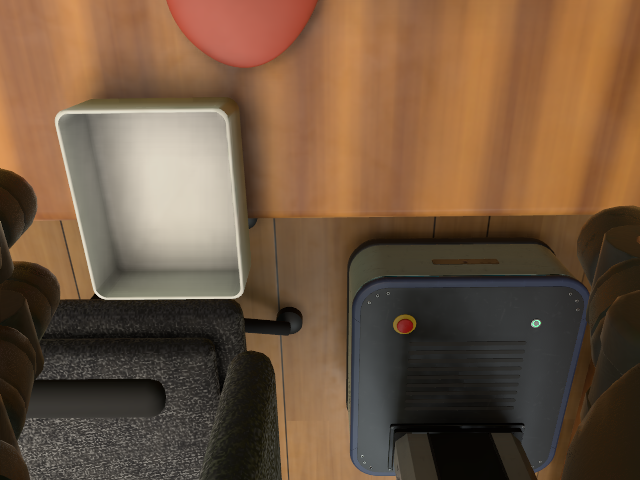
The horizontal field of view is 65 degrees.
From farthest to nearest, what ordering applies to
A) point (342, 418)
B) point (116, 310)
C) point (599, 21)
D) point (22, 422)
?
point (342, 418)
point (116, 310)
point (599, 21)
point (22, 422)

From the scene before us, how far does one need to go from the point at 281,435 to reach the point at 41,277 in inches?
58.41

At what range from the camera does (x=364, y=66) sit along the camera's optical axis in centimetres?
37.7

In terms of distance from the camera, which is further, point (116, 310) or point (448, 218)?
point (448, 218)

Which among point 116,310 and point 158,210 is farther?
point 116,310

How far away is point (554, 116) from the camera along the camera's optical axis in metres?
0.392

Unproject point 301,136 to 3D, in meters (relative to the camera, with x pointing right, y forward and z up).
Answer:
(-0.015, 0.400, 0.082)

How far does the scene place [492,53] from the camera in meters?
0.373

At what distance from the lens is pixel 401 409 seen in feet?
3.737

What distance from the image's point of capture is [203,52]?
36.0 cm

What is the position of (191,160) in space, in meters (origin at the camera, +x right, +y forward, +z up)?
(-0.103, 0.405, 0.064)

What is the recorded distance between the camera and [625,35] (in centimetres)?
36.7

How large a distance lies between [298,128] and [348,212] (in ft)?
0.269

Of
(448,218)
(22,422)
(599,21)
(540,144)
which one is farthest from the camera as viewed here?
(448,218)

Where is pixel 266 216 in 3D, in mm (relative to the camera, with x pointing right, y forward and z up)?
(-46, 432, 20)

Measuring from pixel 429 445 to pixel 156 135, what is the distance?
0.964 m

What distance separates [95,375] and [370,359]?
0.545 metres

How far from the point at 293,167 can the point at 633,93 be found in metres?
0.266

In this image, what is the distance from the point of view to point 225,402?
63.9 cm

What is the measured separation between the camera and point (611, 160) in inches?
15.99

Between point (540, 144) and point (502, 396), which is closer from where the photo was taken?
point (540, 144)

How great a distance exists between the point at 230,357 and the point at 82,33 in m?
0.570

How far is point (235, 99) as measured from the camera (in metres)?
0.388
